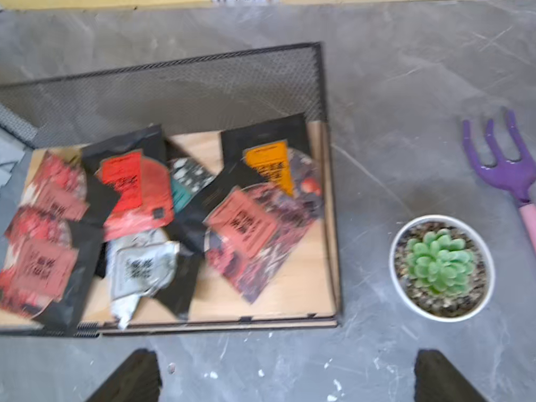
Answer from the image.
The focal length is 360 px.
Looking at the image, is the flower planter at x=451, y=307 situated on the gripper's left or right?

right

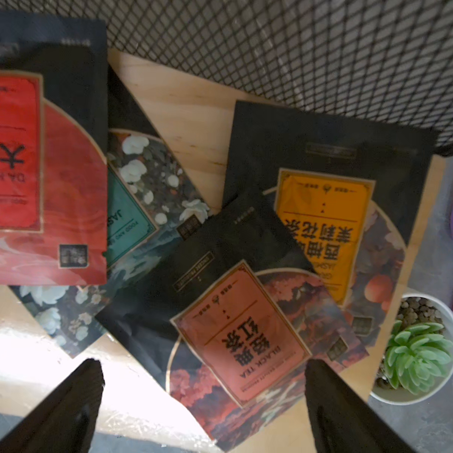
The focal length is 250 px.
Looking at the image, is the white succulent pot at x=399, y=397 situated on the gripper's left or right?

right

